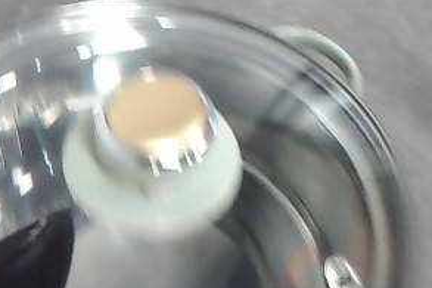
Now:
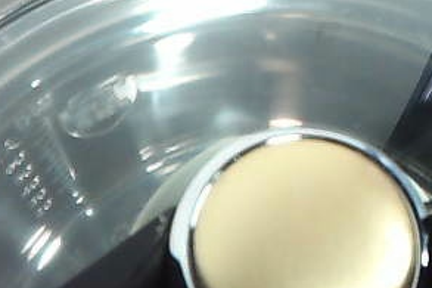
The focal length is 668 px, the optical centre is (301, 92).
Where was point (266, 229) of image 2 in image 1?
[140, 106]
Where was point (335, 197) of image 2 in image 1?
[172, 95]
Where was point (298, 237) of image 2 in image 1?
[154, 109]
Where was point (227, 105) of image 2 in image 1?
hidden
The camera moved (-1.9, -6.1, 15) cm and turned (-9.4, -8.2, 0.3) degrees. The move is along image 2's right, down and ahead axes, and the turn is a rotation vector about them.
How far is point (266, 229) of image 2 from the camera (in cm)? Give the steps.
Same point in image 1: (140, 106)
Lens distortion: small
Without the rotation = (140, 106) rotated by (9.4, 8.2, -0.3) degrees = (237, -3)
Parallax in y = -3 - 229 = -232 px
Pixels from centre = -3 - 92 = -95 px
Depth = (focal length * move down - pixels from centre * move ahead) / parallax = (668 * (-6.1) - (-95) * 15) / (-232) = (-4074.8 - (-1425)) / (-232) = -2649.8 / (-232) = 11.4 cm
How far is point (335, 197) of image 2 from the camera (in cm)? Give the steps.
Same point in image 1: (172, 95)
Lens distortion: small
Without the rotation = (172, 95) rotated by (9.4, 8.2, -0.3) degrees = (268, -14)
Parallax in y = -14 - 197 = -211 px
Pixels from centre = -14 - 92 = -106 px
Depth = (focal length * move down - pixels from centre * move ahead) / parallax = (668 * (-6.1) - (-106) * 15) / (-211) = (-4074.8 - (-1590)) / (-211) = -2484.8 / (-211) = 11.8 cm
